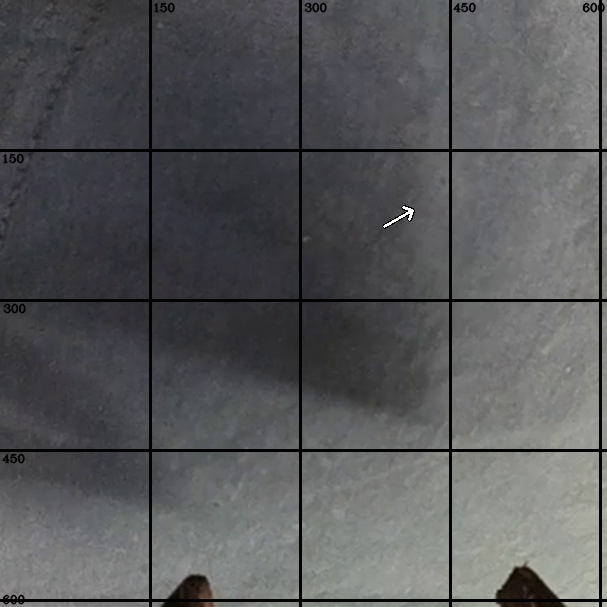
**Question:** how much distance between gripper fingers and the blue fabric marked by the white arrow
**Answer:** About 6.7 cm straight-line.

